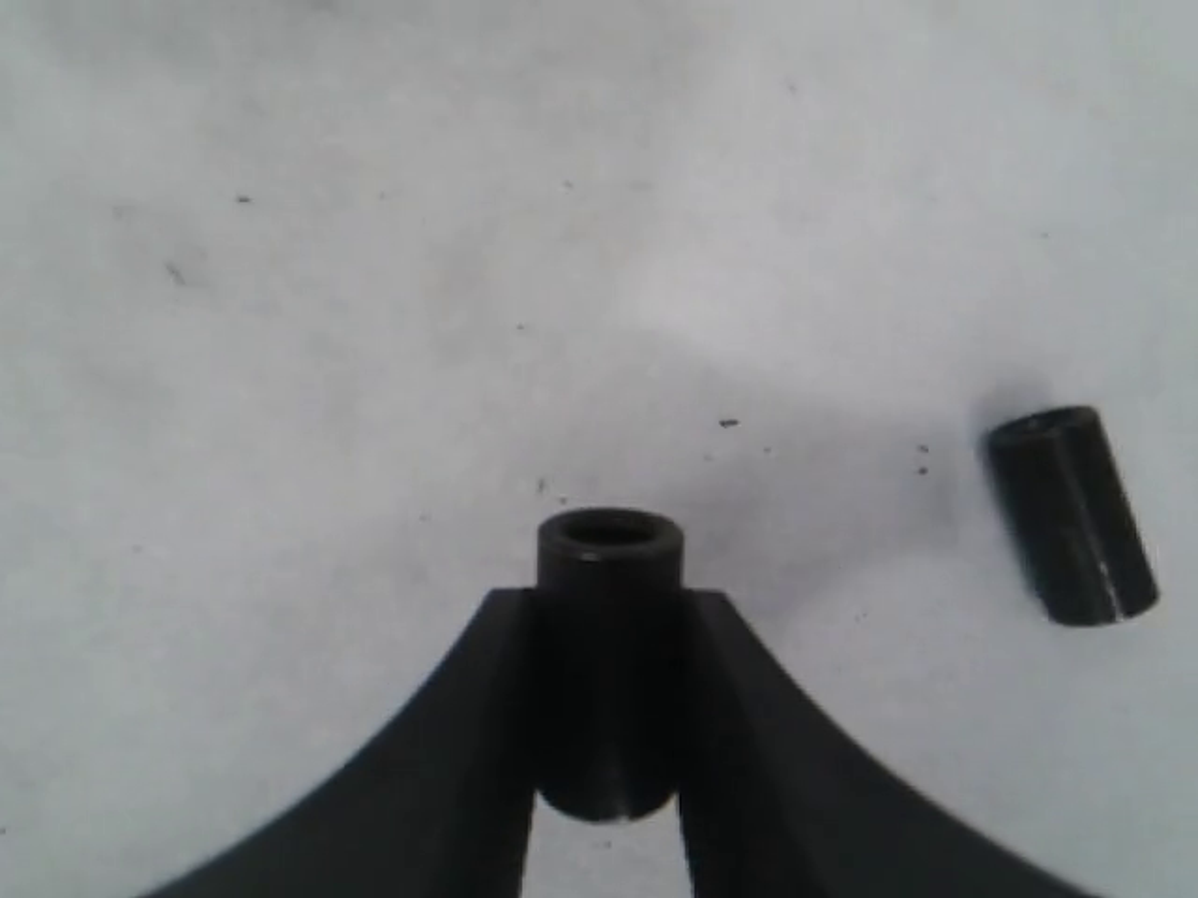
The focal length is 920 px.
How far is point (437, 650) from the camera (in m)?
0.15
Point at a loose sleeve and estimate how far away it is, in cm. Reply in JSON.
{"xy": [1071, 517], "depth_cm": 16.7}
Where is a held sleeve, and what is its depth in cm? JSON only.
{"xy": [611, 562], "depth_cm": 10.5}
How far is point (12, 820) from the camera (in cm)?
14.0
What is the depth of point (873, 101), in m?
0.17
